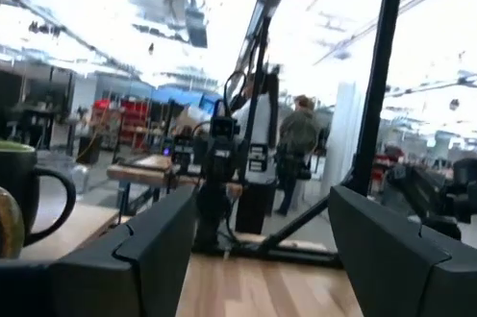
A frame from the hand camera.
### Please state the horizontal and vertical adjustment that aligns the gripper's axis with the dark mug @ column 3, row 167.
left: 21.2 cm and down: 5.1 cm

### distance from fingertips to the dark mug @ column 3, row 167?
26.2 cm

